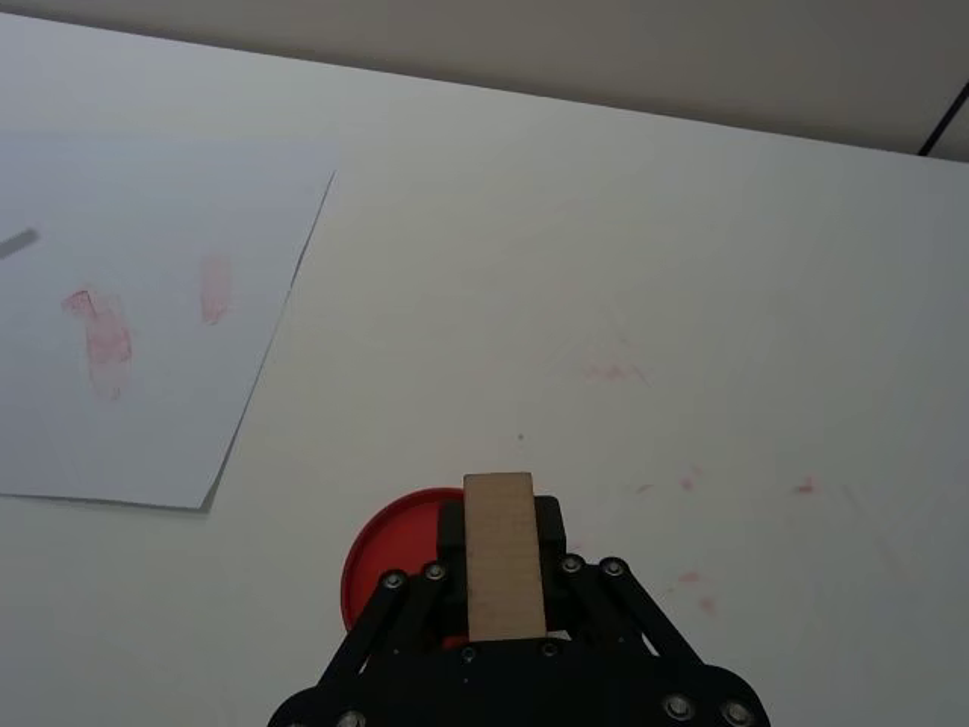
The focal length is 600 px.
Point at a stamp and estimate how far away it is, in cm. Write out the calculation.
Location: (503, 555)
Opposite edges: (467, 557), (540, 555)
Apparent size = sqrt((540 - 467)**2 + (557 - 555)**2) = 73 px
Actual size ~ 1.7 cm
Depth = focal length * actual size / apparent size = 600 * 1.7 / 73 = 14.0 cm
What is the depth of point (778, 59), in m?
0.308
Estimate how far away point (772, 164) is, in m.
0.311
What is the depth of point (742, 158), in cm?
31.2
